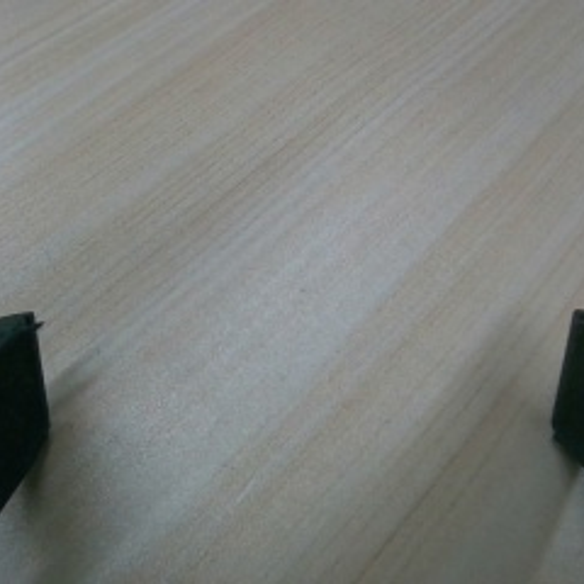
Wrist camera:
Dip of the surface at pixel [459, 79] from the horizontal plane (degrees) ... 0°
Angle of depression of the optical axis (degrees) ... 61°
